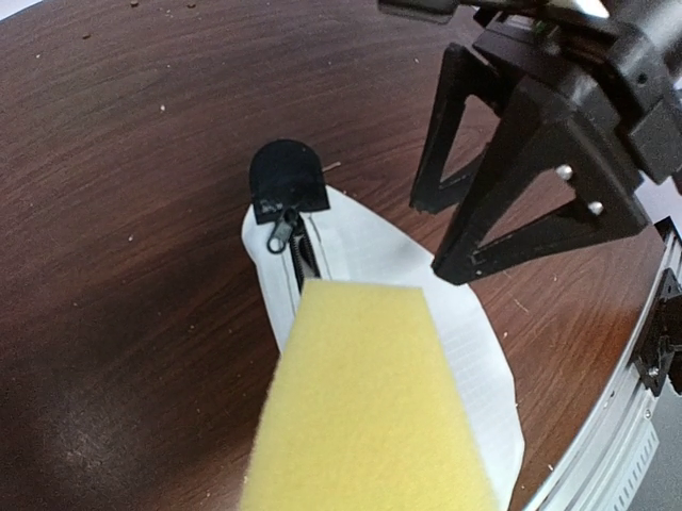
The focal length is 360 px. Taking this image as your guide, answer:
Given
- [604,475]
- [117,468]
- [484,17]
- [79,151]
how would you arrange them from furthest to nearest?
[604,475]
[79,151]
[117,468]
[484,17]

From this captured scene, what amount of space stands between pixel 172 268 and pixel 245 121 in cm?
12.7

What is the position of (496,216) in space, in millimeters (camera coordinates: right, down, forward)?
(46, -16, 106)

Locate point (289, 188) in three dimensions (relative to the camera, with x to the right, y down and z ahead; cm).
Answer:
(-2.6, -3.3, 14.8)

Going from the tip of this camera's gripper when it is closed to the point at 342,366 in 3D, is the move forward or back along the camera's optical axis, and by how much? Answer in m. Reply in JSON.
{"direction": "back", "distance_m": 0.033}

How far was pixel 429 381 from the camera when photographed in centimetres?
5.8

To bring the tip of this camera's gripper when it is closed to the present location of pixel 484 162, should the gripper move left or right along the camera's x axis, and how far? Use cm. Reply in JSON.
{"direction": "right", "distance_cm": 4.0}

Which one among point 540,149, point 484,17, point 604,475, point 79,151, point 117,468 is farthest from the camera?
point 604,475

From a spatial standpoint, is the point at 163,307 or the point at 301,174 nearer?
the point at 301,174

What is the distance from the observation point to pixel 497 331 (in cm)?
25.3

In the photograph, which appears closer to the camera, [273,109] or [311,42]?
[273,109]

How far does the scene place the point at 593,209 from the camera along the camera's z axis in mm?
100

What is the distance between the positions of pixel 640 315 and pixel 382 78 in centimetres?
39.4

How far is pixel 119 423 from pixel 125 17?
376 millimetres

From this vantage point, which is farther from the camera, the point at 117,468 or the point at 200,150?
the point at 200,150

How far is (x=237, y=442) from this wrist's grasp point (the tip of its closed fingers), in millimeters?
117

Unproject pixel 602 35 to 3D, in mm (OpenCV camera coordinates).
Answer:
(64, -59, 63)

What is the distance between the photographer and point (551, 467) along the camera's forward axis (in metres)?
0.227

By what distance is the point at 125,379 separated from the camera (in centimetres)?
17.1

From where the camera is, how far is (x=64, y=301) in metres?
0.172

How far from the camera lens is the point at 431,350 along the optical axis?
0.220 feet

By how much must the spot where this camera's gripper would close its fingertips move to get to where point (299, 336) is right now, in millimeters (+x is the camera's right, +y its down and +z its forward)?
(-11, -39, -24)

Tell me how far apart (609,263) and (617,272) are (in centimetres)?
1.8

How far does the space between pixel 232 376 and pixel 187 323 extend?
4.1cm

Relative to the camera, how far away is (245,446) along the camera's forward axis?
0.587 feet

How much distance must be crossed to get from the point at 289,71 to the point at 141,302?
22.9cm

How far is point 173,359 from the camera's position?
0.602 ft
